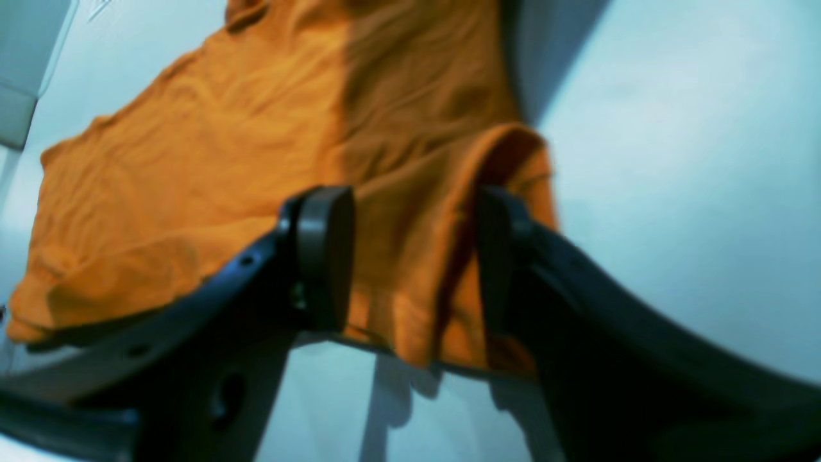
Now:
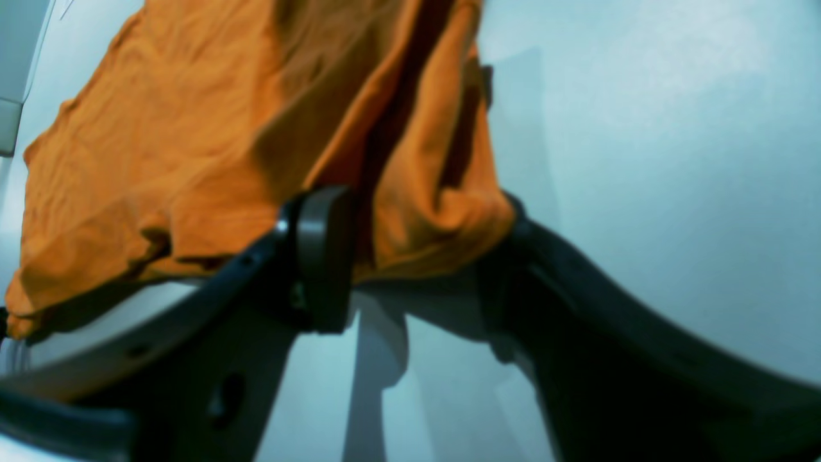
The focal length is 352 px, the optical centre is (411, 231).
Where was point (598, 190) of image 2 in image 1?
hidden
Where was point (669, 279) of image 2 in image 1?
hidden
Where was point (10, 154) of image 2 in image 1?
[19, 147]
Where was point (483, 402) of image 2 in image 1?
[477, 453]
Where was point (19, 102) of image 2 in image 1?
[33, 96]
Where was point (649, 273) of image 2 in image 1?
hidden
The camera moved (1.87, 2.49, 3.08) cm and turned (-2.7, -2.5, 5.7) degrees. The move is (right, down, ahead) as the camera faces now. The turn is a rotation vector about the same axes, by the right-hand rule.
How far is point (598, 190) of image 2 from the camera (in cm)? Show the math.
Same point in image 1: hidden, so can't triangulate
Depth ≈ 11.1 cm
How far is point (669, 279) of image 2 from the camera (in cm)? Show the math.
Same point in image 1: hidden, so can't triangulate
Depth ≈ 10.0 cm
